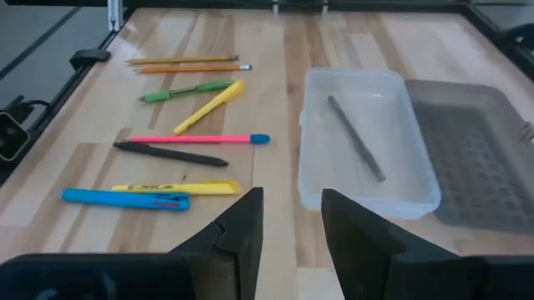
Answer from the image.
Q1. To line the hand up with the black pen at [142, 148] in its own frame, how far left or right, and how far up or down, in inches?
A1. left: 6.4 in and down: 2.2 in

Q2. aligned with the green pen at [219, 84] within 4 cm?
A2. no

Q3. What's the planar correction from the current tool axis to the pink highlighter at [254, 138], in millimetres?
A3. left: 27 mm and down: 47 mm

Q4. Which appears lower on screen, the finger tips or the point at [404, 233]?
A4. the point at [404, 233]

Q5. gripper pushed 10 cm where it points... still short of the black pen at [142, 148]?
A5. yes

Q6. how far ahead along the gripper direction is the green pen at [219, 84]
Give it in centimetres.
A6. 32.1 cm

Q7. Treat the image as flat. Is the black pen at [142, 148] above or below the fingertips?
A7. above

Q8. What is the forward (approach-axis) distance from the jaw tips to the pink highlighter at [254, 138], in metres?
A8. 0.224 m

